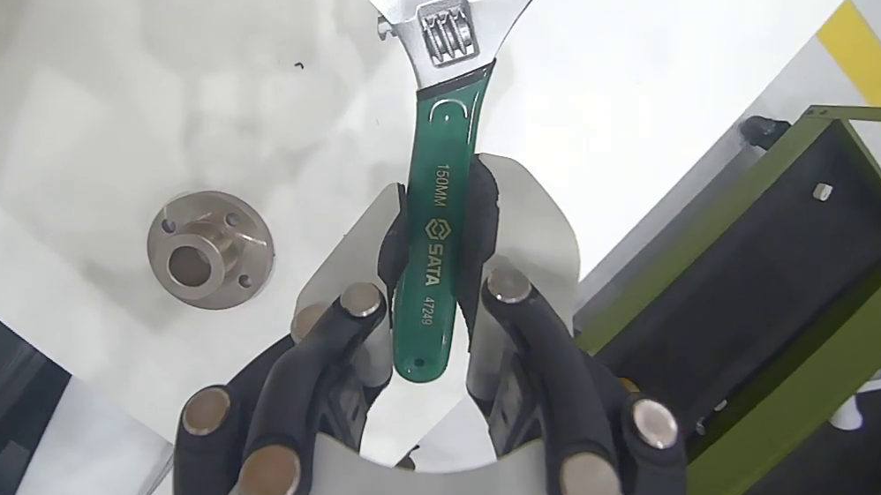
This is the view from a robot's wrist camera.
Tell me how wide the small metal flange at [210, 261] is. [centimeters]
5.7 cm
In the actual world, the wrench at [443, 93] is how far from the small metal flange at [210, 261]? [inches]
5.3 in
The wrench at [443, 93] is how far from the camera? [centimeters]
10.8 cm
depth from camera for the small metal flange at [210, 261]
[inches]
7.1 in
